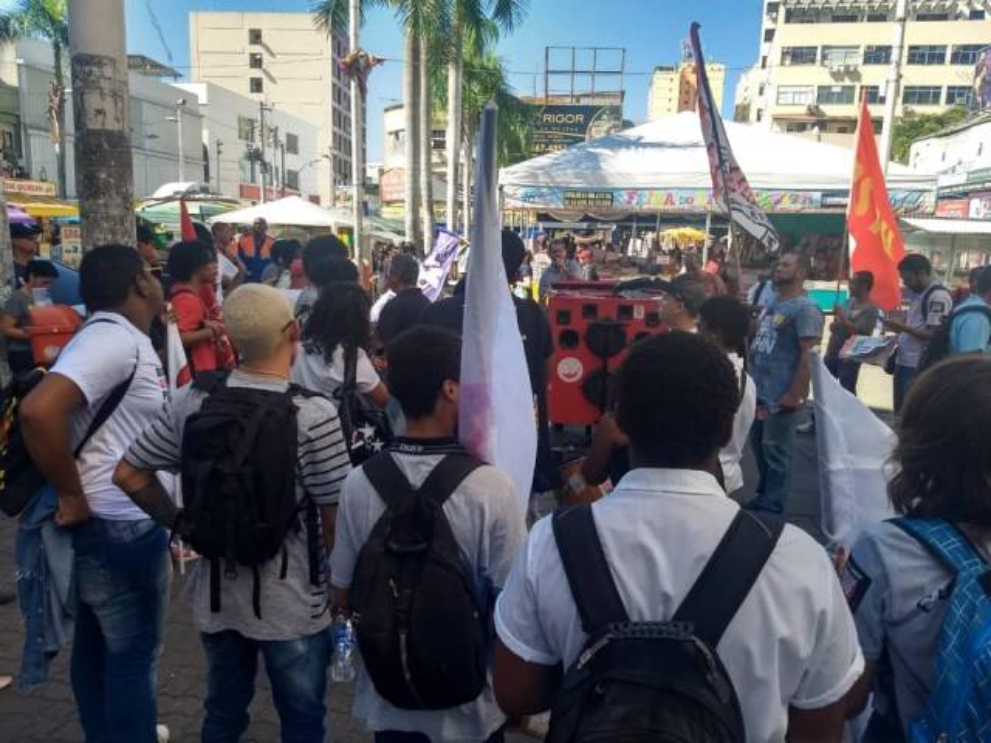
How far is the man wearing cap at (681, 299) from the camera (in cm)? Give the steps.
Edge pixels: (683, 274), (683, 331)
Physical size ~ 30.4 cm
Size in the image = 331 - 274 = 57 px
Focal length ~ 750 px
Distance from the camera = focal length * physical size / size in the image = 750 * 30.4 / 57 = 400.0 cm
